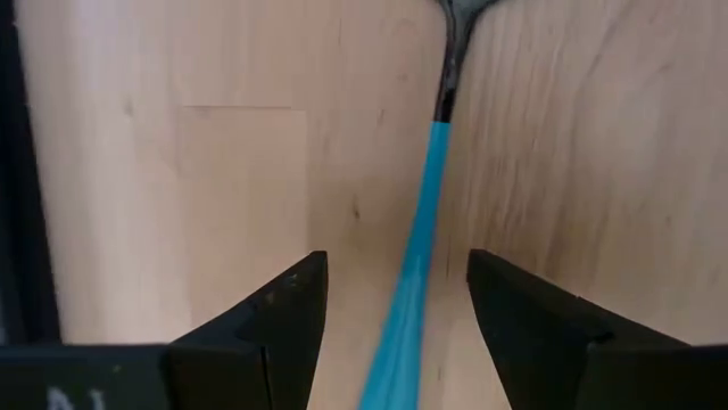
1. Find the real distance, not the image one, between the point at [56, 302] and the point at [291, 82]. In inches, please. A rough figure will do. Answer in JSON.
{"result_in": 5}
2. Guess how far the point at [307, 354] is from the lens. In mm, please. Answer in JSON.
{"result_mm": 84}
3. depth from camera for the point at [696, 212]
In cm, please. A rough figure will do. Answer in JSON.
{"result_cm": 9}
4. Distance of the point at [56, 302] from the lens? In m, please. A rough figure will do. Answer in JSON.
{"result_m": 0.15}
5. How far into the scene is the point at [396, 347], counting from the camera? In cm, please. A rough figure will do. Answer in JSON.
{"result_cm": 11}
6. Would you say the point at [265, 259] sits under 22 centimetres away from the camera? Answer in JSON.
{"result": true}
